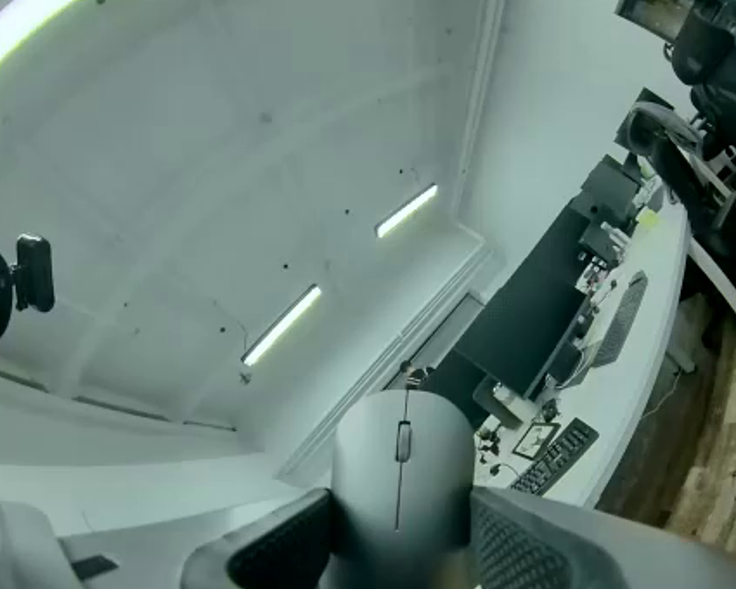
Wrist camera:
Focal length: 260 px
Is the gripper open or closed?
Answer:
Closed around an object.
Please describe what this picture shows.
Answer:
A gripper holds a pale computer mouse in an office, with a long white desk bearing monitors and keyboards to the right and lit ceiling lights above.
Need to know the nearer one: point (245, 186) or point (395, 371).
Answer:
point (245, 186)
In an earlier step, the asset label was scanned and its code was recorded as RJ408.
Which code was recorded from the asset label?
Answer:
The code recorded from the asset label was RJ408.
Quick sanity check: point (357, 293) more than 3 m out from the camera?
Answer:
Yes.
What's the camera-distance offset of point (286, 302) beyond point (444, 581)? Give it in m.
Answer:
3.46
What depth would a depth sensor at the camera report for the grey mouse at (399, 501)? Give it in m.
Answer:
0.08
